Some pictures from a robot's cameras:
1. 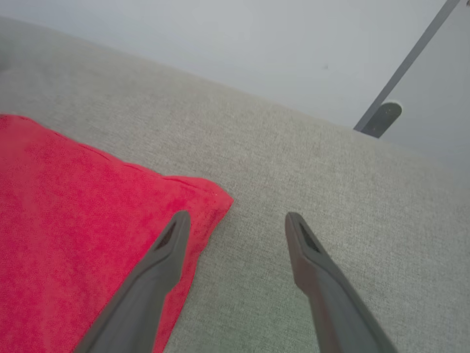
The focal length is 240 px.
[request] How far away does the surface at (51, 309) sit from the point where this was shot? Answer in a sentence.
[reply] Relative to the camera, the surface at (51, 309) sits at a depth of 14.0 cm.
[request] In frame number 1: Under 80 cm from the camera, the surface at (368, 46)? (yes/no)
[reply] yes
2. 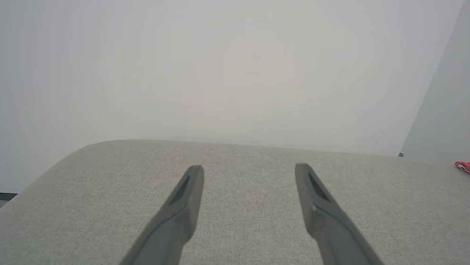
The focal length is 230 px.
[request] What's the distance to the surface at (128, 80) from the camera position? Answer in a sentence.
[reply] Along the camera's viewing axis, the surface at (128, 80) is 64.5 cm out.
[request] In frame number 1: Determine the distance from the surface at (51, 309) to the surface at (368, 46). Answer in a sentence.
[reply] Measured point to point, the surface at (51, 309) and the surface at (368, 46) are 45.8 cm apart.
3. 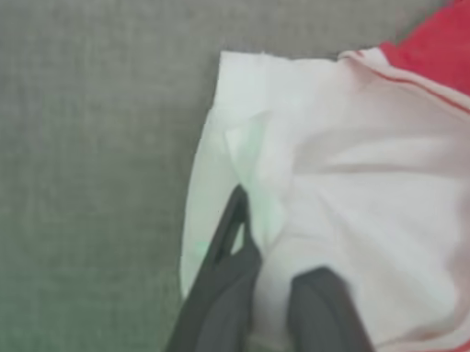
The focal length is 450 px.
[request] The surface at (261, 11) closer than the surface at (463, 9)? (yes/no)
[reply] yes
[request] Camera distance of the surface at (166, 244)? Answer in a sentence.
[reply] Relative to the camera, the surface at (166, 244) sits at a depth of 13.7 cm.
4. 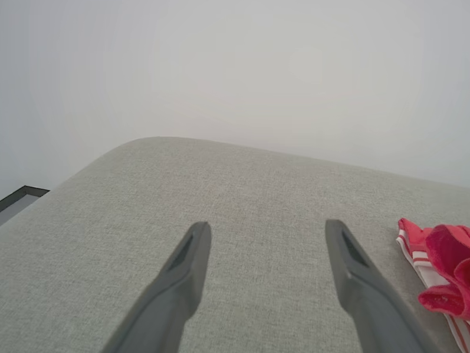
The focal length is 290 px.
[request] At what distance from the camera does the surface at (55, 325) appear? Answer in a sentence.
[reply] The depth at the surface at (55, 325) is 21.4 cm.
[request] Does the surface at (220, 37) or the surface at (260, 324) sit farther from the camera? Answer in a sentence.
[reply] Between the surface at (220, 37) and the surface at (260, 324), the more distant from the lens is the surface at (220, 37).
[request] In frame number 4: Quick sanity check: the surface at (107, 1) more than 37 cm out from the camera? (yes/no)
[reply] yes
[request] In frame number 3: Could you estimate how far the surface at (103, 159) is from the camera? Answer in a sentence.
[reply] In camera coordinates, the surface at (103, 159) has a depth of 13.7 cm.
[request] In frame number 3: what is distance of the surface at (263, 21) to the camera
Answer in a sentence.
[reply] The estimated depth of the surface at (263, 21) from the camera is 16.3 cm.
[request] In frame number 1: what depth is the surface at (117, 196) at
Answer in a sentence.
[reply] The distance from the camera to the surface at (117, 196) is 18.1 cm.
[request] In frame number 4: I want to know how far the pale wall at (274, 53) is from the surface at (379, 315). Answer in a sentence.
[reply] Going straight from the pale wall at (274, 53) to the surface at (379, 315) covers 60.0 cm.
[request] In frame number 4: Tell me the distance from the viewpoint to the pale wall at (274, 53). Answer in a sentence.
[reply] The depth of the pale wall at (274, 53) is 58.9 cm.
